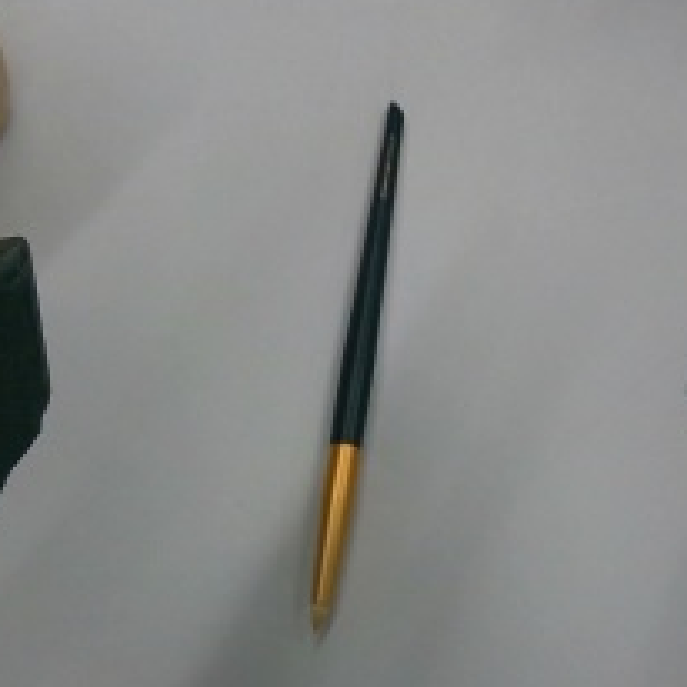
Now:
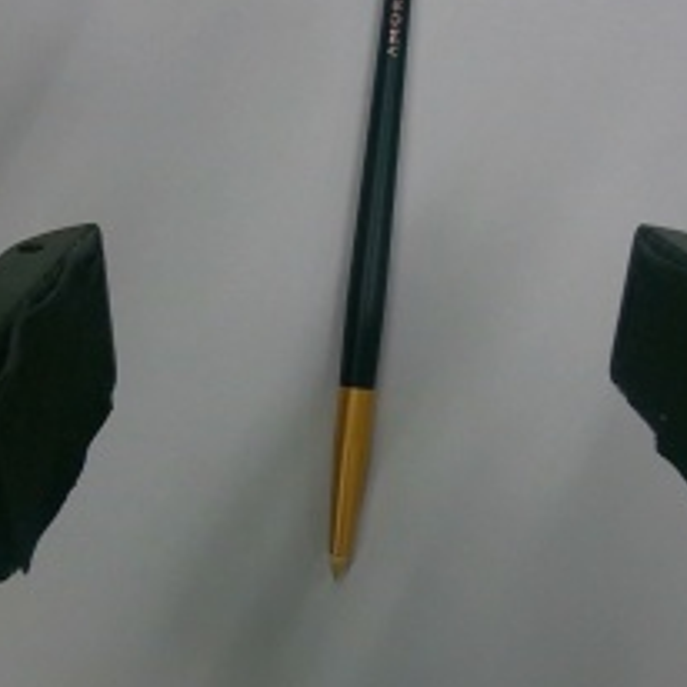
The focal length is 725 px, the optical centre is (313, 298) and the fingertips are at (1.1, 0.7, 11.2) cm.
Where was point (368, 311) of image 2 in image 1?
[360, 376]
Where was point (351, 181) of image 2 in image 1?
[348, 284]
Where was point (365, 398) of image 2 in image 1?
[353, 455]
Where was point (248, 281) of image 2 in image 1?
[253, 355]
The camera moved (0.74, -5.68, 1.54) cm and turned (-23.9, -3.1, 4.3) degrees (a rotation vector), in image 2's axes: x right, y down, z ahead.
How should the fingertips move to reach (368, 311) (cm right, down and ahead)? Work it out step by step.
In image 1: (360, 376)
Lens distortion: small
Without the rotation = (360, 376) rotated by (23.9, 3.1, -4.3) degrees = (397, 60)
Shift in y = 60 - 311 = -251 px
Pixels from centre = 60 - 298 = -238 px
Depth = (focal length × move down - pixels from centre × move ahead) / shift = (725 × (-5.68) - (-238) × 1.54) / (-251) = (-4118 - (-366.52)) / (-251) = -3751.48 / (-251) = 14.9 cm
Right of the camera = (x - centre x) × depth / focal length = (368 - 313) × 14.9 / 725 = 1.1 cm
Down from the camera = (y - centre y) × depth / focal length = (311 - 298) × 14.9 / 725 = 0.3 cm
From the fingertips = (right, down, depth) - fingertips = (1.1, 0.3, 14.9) - (1.1, 0.7, 11.2) = (0.0, -0.4, 3.7) cm
Would closing now pinch that exact spot? no
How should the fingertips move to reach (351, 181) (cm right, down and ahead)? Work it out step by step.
In image 1: (348, 284)
Lens distortion: small
Without the rotation = (348, 284) rotated by (23.9, 3.1, -4.3) degrees = (380, -45)
Shift in y = -45 - 181 = -226 px
Pixels from centre = -45 - 298 = -343 px
Depth = (focal length × move down - pixels from centre × move ahead) / shift = (725 × (-5.68) - (-343) × 1.54) / (-226) = (-4118 - (-528.22)) / (-226) = -3589.78 / (-226) = 15.9 cm
Right of the camera = (x - centre x) × depth / focal length = (351 - 313) × 15.9 / 725 = 0.8 cm
Down from the camera = (y - centre y) × depth / focal length = (181 - 298) × 15.9 / 725 = -2.6 cm
From the fingertips = (right, down, depth) - fingertips = (0.8, -2.6, 15.9) - (1.1, 0.7, 11.2) = (-0.3, -3.3, 4.7) cm
Would closing now pinch that exact spot? no
